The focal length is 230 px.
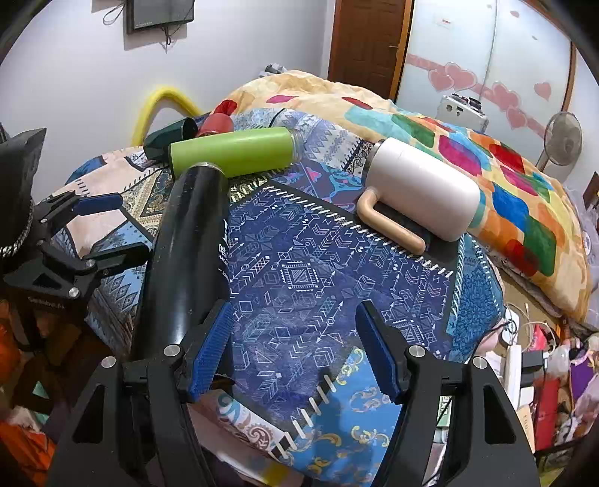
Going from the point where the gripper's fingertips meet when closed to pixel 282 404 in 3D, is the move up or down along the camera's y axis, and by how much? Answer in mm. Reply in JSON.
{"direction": "down", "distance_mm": 69}

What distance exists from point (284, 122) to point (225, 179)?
393mm

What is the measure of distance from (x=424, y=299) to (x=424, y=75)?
2.049 meters

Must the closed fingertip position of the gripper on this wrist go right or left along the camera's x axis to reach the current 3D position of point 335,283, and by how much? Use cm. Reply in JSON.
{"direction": "right", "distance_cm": 3.6}

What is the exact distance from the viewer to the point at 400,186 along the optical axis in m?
0.230

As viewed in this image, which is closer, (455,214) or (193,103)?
(455,214)

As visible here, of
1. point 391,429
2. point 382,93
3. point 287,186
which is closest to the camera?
point 391,429

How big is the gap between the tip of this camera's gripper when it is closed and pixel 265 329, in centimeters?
4.9

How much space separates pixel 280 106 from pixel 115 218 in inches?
20.31

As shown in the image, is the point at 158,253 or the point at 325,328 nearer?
the point at 158,253

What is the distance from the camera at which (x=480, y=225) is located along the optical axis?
42.6 cm

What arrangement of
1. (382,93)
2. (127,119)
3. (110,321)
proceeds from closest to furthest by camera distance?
(110,321) < (127,119) < (382,93)

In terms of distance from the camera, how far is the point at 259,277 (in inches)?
7.81

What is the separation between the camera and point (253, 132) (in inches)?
10.91

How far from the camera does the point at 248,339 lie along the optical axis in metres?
0.160

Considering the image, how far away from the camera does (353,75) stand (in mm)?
2058

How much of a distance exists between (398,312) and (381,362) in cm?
12.5

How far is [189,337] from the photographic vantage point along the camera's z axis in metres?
0.079

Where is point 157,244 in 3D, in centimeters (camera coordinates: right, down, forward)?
(-9.4, -0.3, 14.2)

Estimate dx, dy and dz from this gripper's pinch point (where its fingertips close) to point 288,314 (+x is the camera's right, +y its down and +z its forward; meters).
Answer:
(-0.004, 0.015, 0.048)

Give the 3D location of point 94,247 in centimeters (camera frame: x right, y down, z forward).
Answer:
(-24.0, -0.1, 20.4)

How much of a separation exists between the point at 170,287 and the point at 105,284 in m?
0.141

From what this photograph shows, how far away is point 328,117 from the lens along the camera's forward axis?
506 mm

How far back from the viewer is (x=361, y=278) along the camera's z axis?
0.674ft

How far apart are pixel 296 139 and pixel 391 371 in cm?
29.8

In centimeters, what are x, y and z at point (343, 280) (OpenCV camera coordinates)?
(4.6, 2.8, 20.3)

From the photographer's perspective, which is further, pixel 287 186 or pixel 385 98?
pixel 385 98
